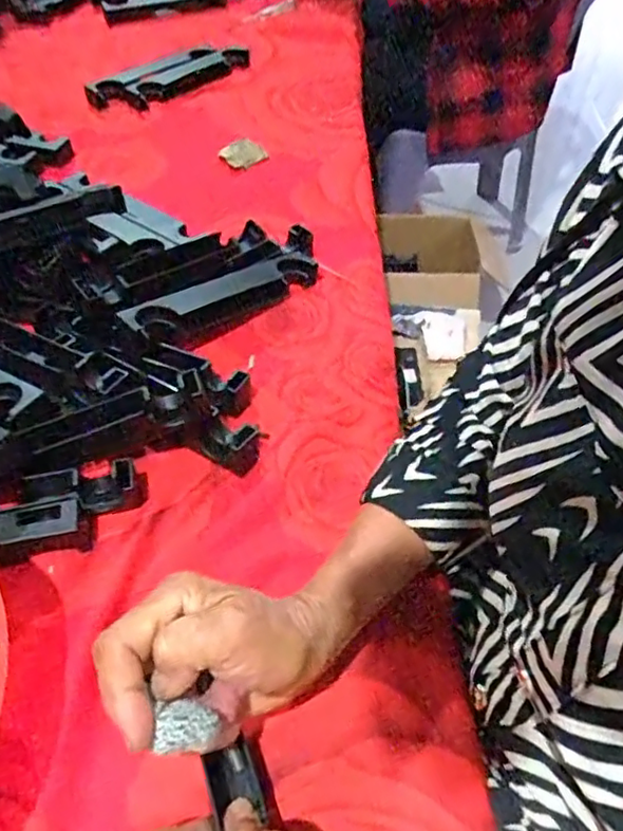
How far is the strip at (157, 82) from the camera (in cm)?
85.3
